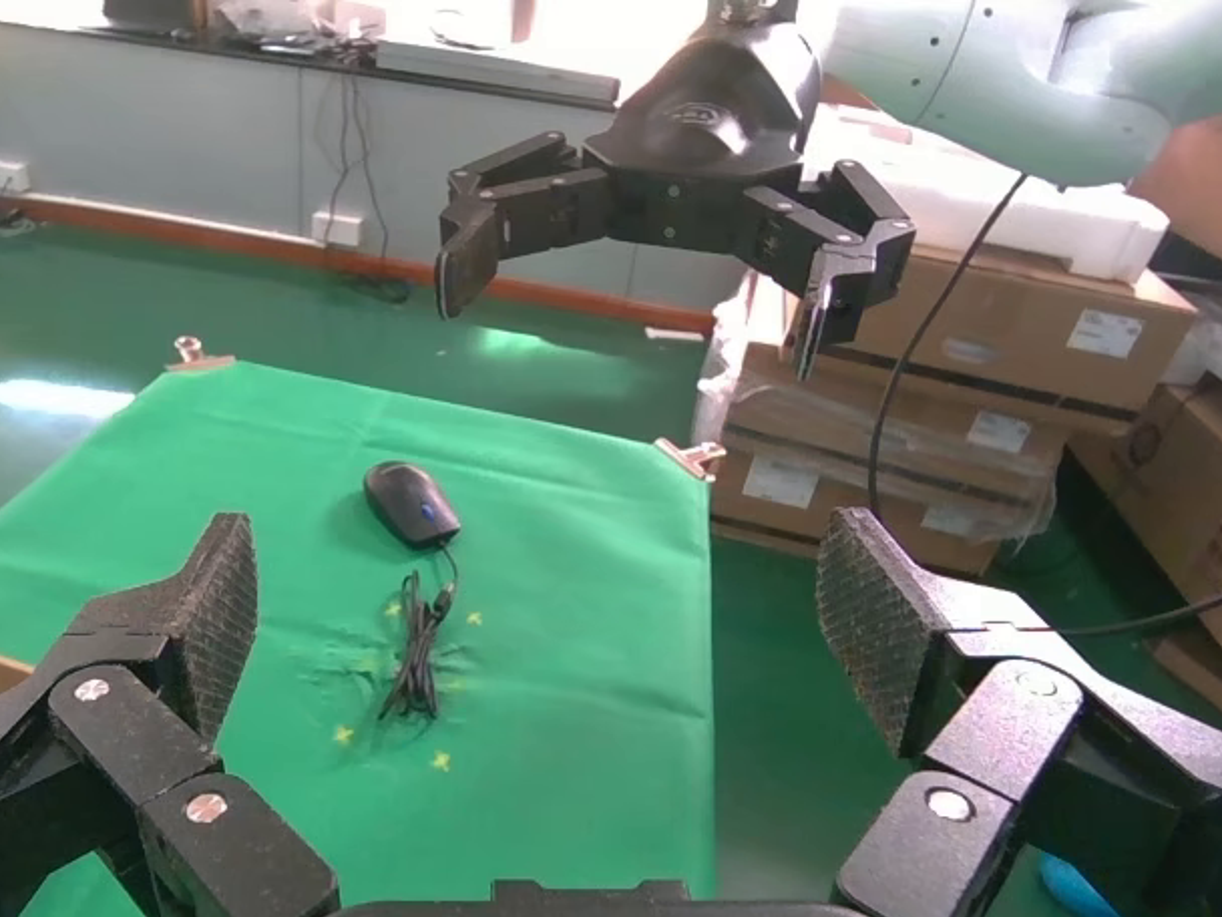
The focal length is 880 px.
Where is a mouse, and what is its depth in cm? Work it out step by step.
Pixel: (402, 491)
Edge pixels: (384, 522), (437, 486)
Apparent size = √((437 − 384)² + (522 − 486)²) = 64 px
Real size ≈ 5.4 cm
Depth = focal length × real size ÷ apparent size = 880 × 5.4 ÷ 64 = 74.2 cm
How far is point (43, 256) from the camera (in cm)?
293.5
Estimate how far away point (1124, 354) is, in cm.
152.5
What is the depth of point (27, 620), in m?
0.614
